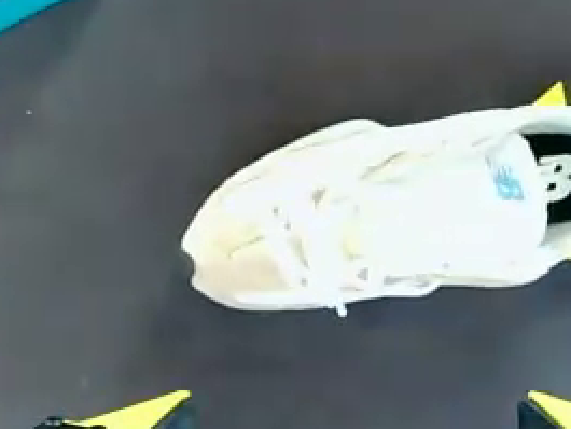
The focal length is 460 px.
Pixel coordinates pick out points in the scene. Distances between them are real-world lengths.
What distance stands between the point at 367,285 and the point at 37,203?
0.901ft

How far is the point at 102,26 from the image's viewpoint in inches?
12.62

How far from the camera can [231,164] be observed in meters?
0.32

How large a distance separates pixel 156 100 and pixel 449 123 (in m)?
0.21

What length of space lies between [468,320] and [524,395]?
0.279 feet

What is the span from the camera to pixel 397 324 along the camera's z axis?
309mm

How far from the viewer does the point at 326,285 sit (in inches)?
9.03

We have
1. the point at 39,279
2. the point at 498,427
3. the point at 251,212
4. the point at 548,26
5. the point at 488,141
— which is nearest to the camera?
the point at 488,141

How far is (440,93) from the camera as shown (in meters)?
0.29

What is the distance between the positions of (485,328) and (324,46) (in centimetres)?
23.4

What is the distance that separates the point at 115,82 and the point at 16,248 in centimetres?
16.3

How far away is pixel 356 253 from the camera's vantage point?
0.733ft

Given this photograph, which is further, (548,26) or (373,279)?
(548,26)

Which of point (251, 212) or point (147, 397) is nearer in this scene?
point (251, 212)

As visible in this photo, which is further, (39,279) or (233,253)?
(39,279)

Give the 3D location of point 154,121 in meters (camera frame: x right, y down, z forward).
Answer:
(-0.097, -0.067, 0.320)

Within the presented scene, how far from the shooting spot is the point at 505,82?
0.29m

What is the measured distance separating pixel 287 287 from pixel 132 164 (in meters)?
0.16

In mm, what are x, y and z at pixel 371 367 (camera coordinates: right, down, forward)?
(60, 111, 313)

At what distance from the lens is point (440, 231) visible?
214 mm

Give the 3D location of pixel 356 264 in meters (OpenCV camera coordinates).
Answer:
(0.035, 0.025, 0.224)

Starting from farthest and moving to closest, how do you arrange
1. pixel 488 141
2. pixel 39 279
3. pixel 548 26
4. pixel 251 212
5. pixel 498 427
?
pixel 39 279, pixel 498 427, pixel 548 26, pixel 251 212, pixel 488 141

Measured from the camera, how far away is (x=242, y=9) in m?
0.31
